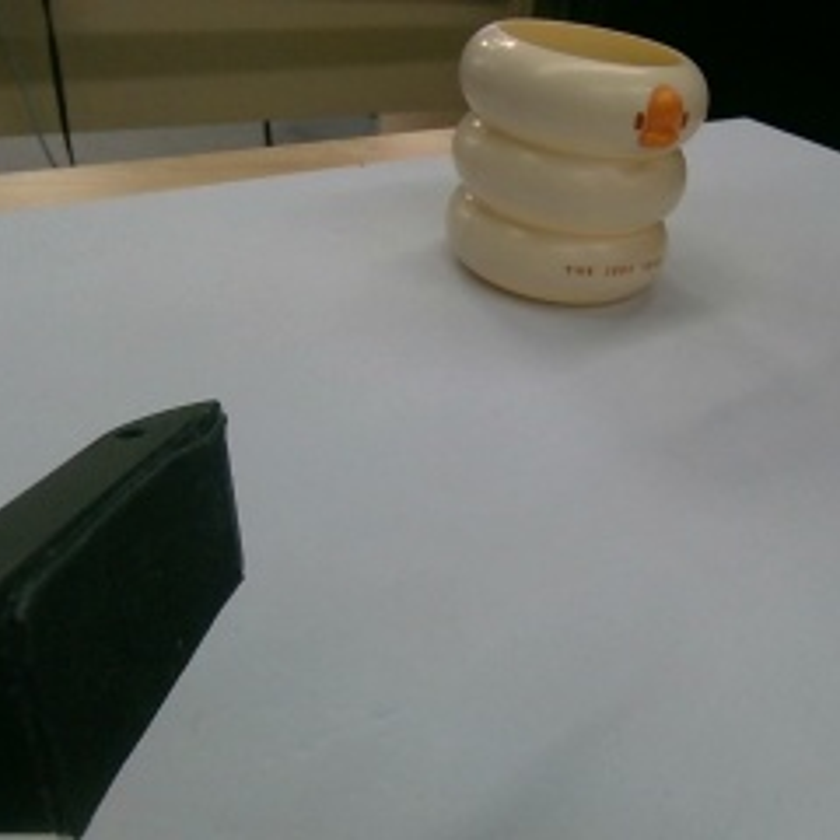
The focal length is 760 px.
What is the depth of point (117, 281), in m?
0.297
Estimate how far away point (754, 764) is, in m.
0.172
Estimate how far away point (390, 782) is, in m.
0.156
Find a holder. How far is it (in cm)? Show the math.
Pixel: (579, 159)
Opposite edges: (451, 144), (682, 183)
Span in the image = sqrt((682 - 451)^2 + (183 - 144)^2) = 234 px
Physical span ≈ 9.9 cm
Distance from the camera = focal length * physical span / span in the image = 760 * 9.9 / 234 = 32.2 cm
